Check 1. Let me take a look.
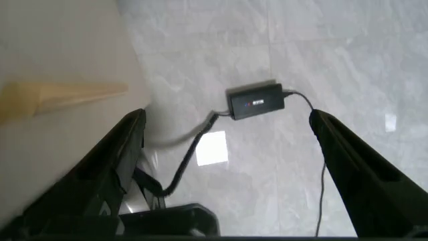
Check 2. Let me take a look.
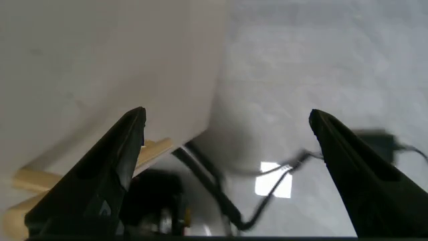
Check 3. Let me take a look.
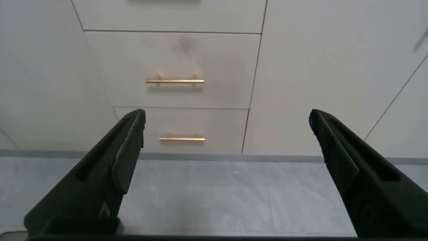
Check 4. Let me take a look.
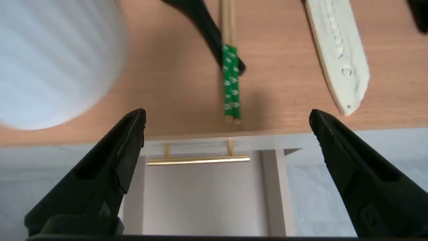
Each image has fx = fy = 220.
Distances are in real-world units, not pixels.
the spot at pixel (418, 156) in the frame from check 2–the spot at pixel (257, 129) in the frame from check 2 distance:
0.538 m
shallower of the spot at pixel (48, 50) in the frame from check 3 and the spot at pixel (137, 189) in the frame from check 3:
the spot at pixel (48, 50) in the frame from check 3
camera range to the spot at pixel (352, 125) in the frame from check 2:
0.744 m
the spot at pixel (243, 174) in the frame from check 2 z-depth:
0.811 m
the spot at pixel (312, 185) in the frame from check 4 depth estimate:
0.956 m
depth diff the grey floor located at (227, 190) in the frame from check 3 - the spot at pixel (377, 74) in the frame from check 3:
0.188 m
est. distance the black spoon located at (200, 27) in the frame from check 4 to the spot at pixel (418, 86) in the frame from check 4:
0.266 m
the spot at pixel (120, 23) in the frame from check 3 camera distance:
0.501 m
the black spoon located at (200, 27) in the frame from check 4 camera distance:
0.255 m
